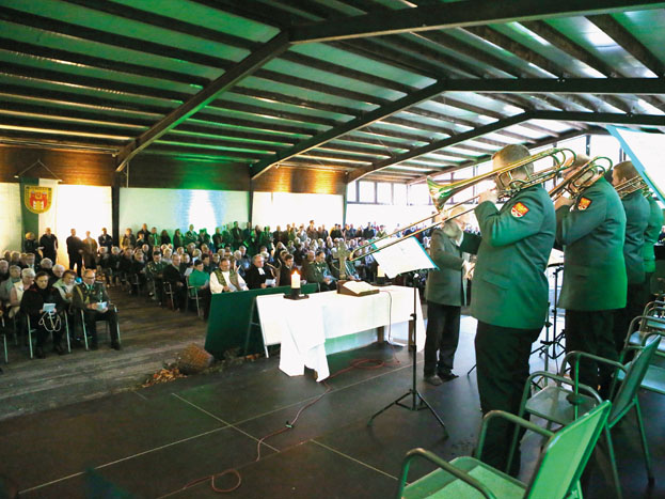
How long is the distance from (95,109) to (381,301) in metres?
8.55

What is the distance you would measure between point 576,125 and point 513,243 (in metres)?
15.6

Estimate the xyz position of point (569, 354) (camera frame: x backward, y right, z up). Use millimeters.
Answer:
(-2224, 1132, -500)

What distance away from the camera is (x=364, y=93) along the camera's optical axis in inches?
454

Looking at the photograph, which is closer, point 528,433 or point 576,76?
point 528,433

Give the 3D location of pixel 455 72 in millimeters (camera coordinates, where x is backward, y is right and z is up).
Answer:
(-10253, 2683, 3869)

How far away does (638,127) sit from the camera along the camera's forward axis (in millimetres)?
11604

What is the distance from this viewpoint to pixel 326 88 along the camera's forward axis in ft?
35.2

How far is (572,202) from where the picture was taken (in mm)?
2669

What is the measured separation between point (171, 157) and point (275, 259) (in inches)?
223

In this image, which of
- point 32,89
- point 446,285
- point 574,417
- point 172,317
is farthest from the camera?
point 32,89

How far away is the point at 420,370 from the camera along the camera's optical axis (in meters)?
4.42

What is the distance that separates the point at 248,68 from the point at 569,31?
5.27 metres

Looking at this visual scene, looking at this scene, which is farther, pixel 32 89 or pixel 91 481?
pixel 32 89

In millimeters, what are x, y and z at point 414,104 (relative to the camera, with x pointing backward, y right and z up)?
(-11378, 1990, 3508)

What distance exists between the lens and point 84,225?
13.2 meters

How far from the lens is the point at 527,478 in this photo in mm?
2417

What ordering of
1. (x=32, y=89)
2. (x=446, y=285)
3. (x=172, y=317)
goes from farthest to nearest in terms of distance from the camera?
(x=32, y=89), (x=172, y=317), (x=446, y=285)

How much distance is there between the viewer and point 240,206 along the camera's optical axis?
16.1 metres

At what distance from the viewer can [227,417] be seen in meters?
3.44

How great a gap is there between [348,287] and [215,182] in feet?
38.1

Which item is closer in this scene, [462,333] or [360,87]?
[462,333]

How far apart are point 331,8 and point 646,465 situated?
7.13 m
